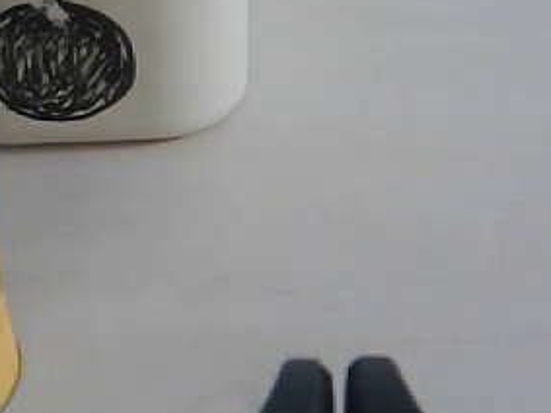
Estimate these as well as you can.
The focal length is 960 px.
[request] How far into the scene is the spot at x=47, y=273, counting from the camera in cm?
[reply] The spot at x=47, y=273 sits about 40.4 centimeters away.
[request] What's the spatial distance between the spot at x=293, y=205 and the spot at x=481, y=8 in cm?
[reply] About 23.0 centimeters.
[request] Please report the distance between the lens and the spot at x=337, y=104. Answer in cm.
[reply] The depth is 50.2 centimeters.
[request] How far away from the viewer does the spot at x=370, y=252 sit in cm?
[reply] Around 40.5 centimeters.
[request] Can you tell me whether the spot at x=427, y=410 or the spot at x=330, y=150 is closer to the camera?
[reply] Pretty sure it's the spot at x=427, y=410.
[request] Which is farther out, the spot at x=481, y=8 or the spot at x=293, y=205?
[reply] The more distant is the spot at x=481, y=8.
